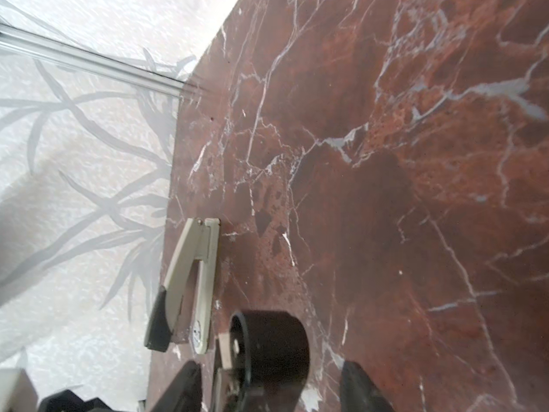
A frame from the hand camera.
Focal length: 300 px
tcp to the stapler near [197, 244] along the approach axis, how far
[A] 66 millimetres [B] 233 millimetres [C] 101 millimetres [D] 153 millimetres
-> B
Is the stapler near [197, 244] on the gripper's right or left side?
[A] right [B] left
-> B
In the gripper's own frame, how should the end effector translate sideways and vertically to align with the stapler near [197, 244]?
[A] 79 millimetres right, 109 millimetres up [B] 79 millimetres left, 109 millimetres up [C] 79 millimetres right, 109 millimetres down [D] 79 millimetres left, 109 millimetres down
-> D
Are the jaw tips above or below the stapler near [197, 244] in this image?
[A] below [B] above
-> A
